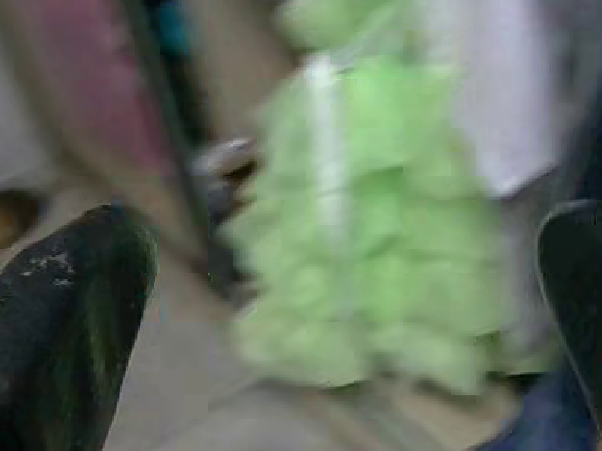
z offset the spot at (327, 114) from the spot at (493, 6) - 192 mm.
distance between the spot at (327, 114) and the spot at (497, 94) - 219 mm.
the spot at (497, 94)-to-spot at (399, 107) depth gap - 161 mm.
the spot at (205, 53) camera depth - 989 mm.
the spot at (586, 274) ↔ the spot at (205, 53) distance - 965 mm.
extra depth of the spot at (201, 199) over the spot at (586, 274) - 905 mm.
3D distance between the spot at (399, 107) and the spot at (201, 199) - 425 mm.
